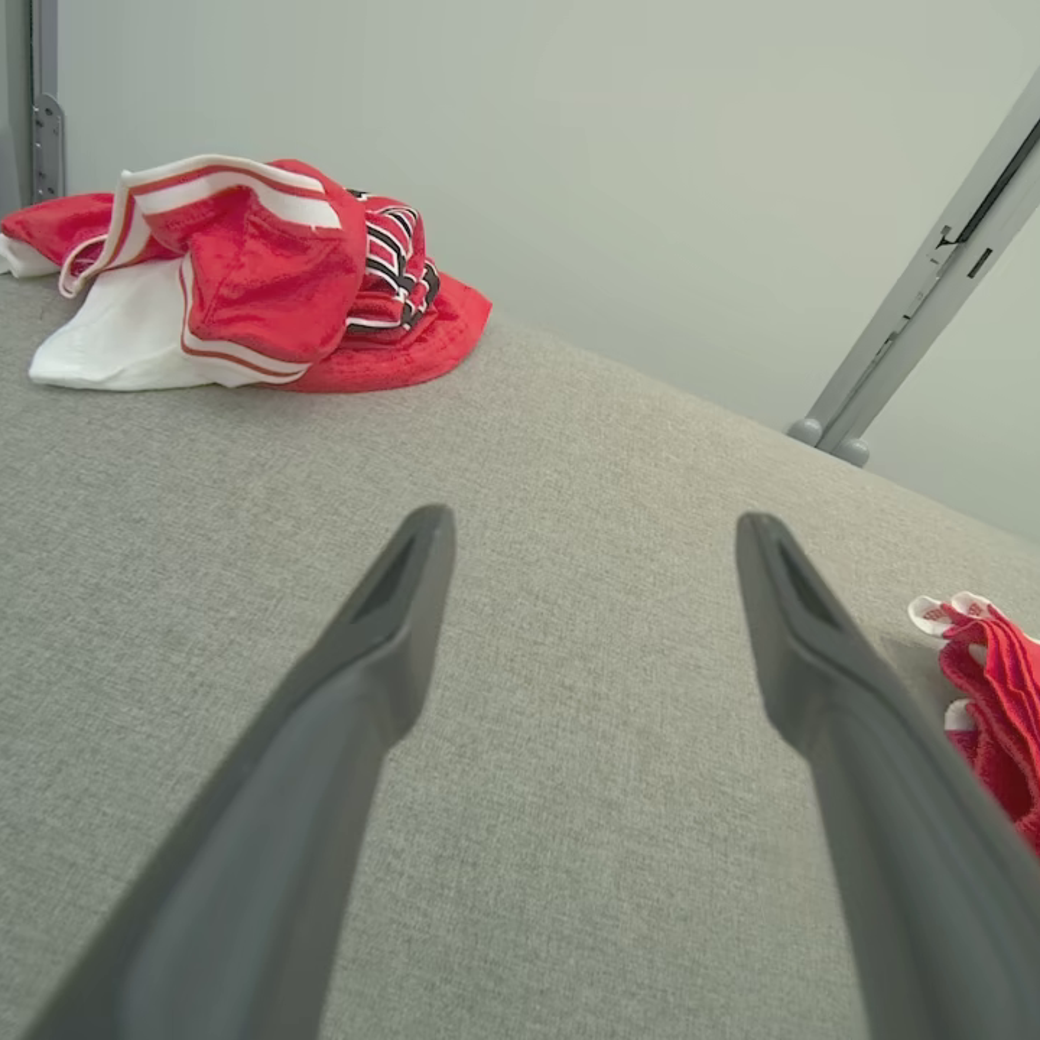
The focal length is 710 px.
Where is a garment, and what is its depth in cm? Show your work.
Location: (314, 305)
Edge pixels: (227, 385), (230, 158)
Apparent size = sqrt((230 - 227)^2 + (385 - 158)^2) = 227 px
Real size ≈ 8.8 cm
Distance from the camera = focal length * real size / apparent size = 710 * 8.8 / 227 = 27.5 cm
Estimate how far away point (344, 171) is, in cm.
79.0
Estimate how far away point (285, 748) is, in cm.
6.6
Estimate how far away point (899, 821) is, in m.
0.064
